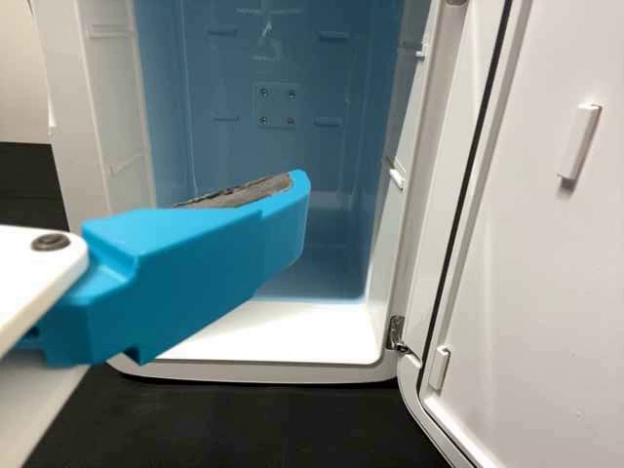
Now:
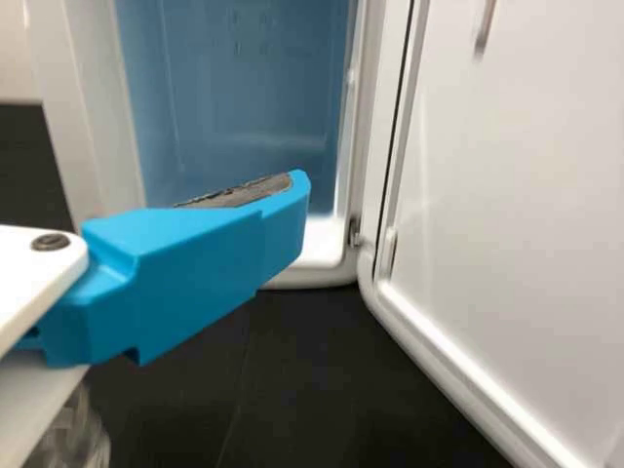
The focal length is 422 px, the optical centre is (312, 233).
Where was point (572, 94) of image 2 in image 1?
out of view
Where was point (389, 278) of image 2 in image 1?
[438, 395]
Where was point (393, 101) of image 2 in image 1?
[452, 209]
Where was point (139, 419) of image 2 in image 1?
out of view
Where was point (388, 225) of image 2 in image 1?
[440, 342]
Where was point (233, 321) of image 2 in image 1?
[261, 434]
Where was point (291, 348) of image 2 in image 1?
out of view
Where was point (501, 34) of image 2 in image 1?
[603, 173]
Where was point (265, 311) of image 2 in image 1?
[296, 420]
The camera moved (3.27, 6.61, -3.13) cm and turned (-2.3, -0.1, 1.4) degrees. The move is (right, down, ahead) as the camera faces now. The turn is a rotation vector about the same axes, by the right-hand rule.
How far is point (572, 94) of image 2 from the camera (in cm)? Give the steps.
In image 1: out of view, so can't triangulate
Estimated depth ≈ 19.7 cm
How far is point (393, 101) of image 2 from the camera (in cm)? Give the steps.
In image 1: (452, 209)
Lens distortion: small
With the camera's turn undone = (452, 209) rotated by (2.3, 0.1, -1.4) degrees = (452, 188)
Parallax in y = 188 − 101 = 87 px
Pixels from centre = 188 − 233 = -45 px
Depth = (focal length × move down − pixels from centre × move ahead) ÷ parallax = (422 × 6.61 − (-45) × (-3.13)) ÷ 87 = (2789.42 − 140.85) ÷ 87 = 2648.57 ÷ 87 = 30.4 cm
